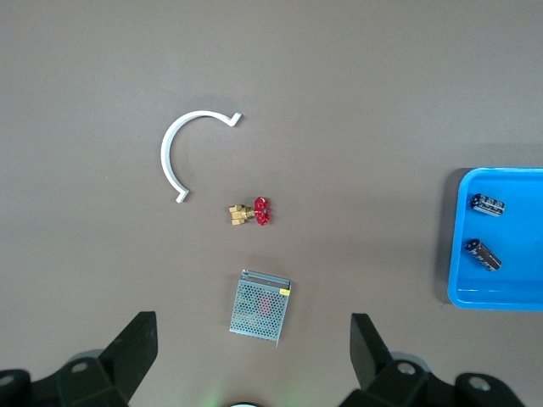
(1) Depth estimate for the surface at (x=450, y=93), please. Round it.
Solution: ~58 centimetres
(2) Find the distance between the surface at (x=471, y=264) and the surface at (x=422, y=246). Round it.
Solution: ~10 centimetres
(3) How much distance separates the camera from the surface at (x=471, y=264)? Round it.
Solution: ~63 centimetres
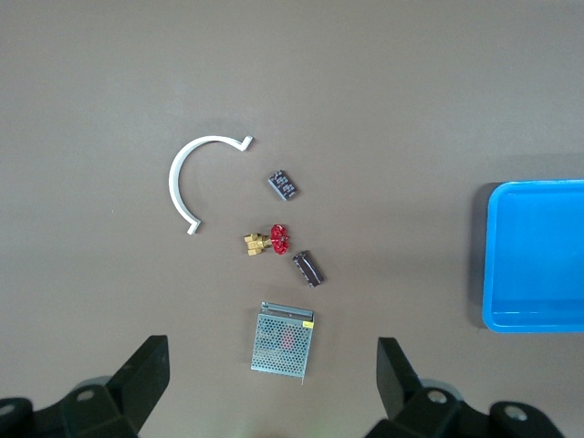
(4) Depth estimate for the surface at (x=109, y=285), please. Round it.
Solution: ~67 centimetres
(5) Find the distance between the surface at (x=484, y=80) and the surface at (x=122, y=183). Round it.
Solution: ~65 centimetres
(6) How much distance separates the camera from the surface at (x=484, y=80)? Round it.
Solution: ~58 centimetres
